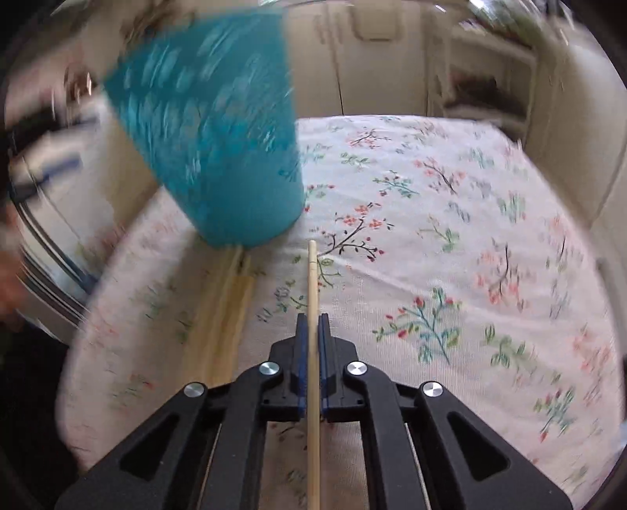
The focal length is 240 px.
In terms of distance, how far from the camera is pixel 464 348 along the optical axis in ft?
0.357

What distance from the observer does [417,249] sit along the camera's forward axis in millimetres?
155

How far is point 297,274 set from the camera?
163mm

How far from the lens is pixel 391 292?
14.1 cm

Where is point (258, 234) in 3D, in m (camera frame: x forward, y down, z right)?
(0.176, -0.022, -0.041)

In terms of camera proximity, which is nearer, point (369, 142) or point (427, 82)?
point (369, 142)

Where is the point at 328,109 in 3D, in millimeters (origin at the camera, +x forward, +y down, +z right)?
(909, -677, 67)

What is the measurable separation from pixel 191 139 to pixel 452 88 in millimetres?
914

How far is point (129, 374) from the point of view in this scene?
0.128m

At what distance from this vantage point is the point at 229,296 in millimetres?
160

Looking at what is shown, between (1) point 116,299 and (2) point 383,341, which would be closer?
(2) point 383,341

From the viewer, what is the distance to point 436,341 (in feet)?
0.380

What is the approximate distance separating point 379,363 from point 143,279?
0.209m

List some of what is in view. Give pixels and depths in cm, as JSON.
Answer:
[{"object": "single wooden chopstick", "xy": [312, 283], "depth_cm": 14.9}, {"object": "teal basket", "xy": [220, 137], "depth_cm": 10.8}]

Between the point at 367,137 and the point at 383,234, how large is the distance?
0.538 ft

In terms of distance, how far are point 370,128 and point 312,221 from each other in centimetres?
18.5

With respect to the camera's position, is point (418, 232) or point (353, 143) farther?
point (353, 143)

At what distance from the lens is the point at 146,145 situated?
3.98 inches
